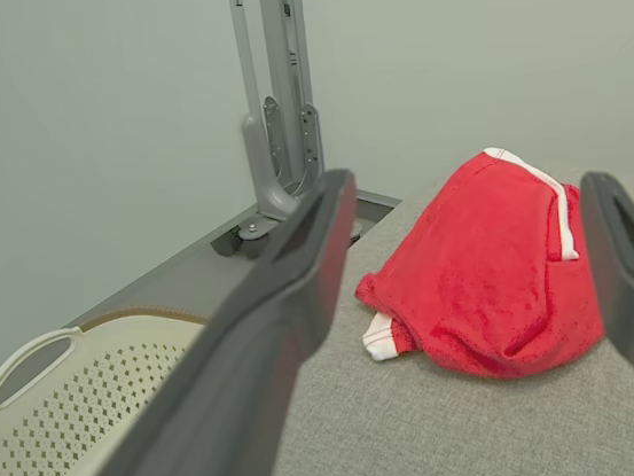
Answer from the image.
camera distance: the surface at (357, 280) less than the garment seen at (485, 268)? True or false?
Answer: false
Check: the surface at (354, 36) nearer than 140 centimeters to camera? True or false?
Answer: true
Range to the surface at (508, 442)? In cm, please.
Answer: approximately 27.1 centimeters
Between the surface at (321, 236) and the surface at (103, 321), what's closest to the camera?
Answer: the surface at (321, 236)
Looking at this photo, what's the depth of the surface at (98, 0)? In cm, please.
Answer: approximately 76.7 centimeters
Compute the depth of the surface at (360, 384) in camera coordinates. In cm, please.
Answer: approximately 32.4 centimeters
